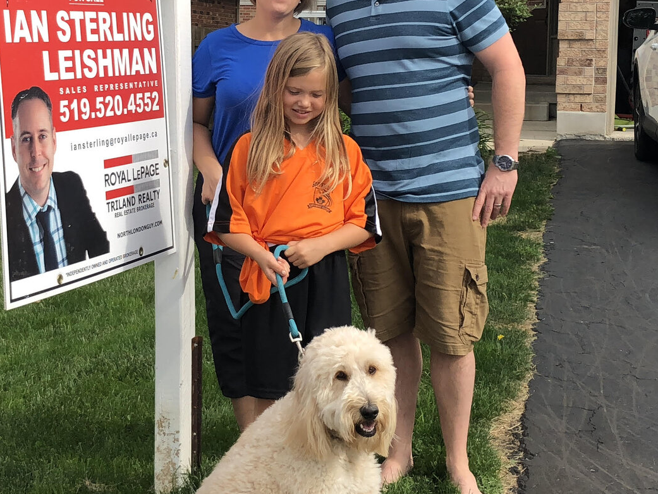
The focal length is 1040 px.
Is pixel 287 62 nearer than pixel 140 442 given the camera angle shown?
Yes

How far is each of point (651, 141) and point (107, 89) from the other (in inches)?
280

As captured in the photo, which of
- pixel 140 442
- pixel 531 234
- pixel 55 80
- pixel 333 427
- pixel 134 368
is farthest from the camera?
pixel 531 234

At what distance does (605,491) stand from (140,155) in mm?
2015

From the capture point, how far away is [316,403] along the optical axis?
2.56m

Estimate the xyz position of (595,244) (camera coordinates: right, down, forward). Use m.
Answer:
(1.74, -0.03, 6.95)

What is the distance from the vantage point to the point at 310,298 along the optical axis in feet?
10.6

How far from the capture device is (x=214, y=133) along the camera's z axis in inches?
136

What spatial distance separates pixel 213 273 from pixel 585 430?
1.85m

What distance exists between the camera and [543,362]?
5102 mm

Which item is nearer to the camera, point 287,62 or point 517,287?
point 287,62

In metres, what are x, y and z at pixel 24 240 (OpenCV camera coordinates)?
(-0.88, -0.02, 2.98)

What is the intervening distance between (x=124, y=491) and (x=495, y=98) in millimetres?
1859

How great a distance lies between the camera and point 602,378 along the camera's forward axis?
491cm

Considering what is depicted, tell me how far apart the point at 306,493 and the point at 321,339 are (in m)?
0.38

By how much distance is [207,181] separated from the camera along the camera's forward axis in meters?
3.46

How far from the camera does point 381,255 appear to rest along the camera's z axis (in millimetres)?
3536

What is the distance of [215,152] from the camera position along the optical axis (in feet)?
11.5

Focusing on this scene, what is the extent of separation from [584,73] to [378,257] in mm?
8388

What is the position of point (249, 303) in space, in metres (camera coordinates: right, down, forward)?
(-0.25, 0.17, 3.23)

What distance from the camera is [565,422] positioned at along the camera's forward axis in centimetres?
442

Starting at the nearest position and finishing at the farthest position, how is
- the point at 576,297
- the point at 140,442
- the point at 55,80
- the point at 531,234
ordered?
the point at 55,80 < the point at 140,442 < the point at 576,297 < the point at 531,234

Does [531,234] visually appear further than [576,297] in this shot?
Yes
